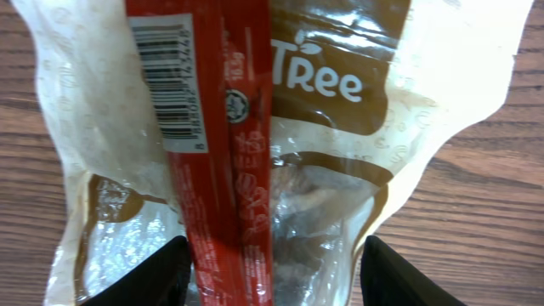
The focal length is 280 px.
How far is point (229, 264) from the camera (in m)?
0.09
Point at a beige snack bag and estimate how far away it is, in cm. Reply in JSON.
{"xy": [393, 67], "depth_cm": 9.5}
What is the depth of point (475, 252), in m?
0.13
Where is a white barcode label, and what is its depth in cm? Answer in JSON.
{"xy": [163, 32], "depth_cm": 6.9}
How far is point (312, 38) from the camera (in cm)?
9.1
